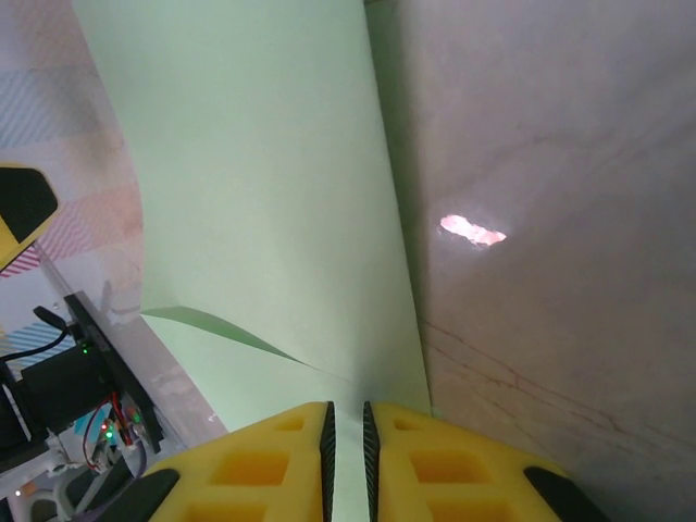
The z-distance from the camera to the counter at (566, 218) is 4.9 centimetres.
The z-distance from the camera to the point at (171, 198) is 13.2 centimetres.
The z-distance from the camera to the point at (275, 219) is 9.0 centimetres.
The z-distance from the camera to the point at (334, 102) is 6.6 centimetres.
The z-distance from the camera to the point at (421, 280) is 6.9 centimetres.
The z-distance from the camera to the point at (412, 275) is 7.1 centimetres.
